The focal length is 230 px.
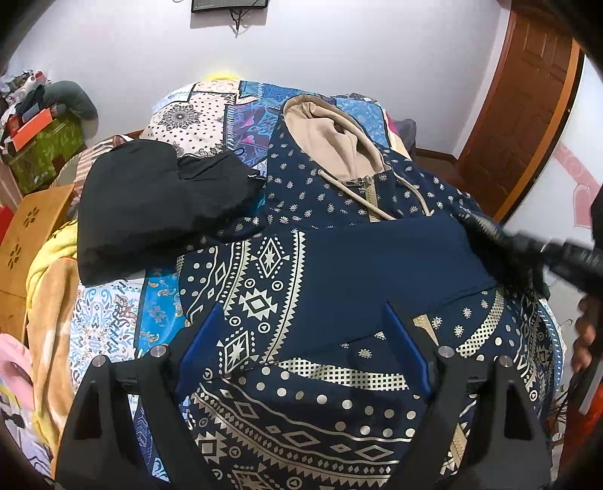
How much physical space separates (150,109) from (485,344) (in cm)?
163.0

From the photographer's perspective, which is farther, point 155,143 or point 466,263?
point 155,143

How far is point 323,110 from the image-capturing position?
406 mm

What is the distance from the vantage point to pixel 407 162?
0.326 m

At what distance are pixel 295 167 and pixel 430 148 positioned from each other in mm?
1995

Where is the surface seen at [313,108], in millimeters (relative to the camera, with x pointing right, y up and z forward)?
(23, 278, 421)

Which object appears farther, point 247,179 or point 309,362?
point 247,179

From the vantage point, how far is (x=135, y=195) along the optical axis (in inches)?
9.04

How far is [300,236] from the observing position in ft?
0.865

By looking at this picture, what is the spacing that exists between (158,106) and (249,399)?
2.151 ft

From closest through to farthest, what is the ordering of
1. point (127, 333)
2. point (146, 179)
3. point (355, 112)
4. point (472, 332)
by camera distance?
point (472, 332)
point (127, 333)
point (146, 179)
point (355, 112)

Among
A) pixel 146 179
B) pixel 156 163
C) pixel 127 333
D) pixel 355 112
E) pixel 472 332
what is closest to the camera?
pixel 472 332

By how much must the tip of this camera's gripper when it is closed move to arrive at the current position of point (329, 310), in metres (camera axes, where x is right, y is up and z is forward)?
(0.026, -0.027, 0.077)

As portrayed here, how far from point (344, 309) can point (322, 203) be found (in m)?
0.142

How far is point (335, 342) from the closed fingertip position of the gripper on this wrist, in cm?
7.8

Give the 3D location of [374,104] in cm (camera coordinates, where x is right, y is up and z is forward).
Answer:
(25.2, 48.0, 67.5)

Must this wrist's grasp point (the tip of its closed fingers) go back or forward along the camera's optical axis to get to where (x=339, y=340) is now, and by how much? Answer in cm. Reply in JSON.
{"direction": "forward", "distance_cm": 5.3}

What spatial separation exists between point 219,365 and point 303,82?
57.19 inches

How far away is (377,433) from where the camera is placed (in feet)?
0.400

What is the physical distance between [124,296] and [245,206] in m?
0.204

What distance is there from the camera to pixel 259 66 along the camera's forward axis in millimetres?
1011

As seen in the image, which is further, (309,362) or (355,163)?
(355,163)

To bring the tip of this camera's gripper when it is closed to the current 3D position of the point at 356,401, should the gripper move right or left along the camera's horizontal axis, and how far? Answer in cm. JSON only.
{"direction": "right", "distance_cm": 4.1}

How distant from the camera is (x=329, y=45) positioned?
0.970m

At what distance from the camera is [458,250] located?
9.04 inches

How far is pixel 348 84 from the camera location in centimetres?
120.6

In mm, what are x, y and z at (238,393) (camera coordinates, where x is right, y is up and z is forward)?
(-56, -133, 168)
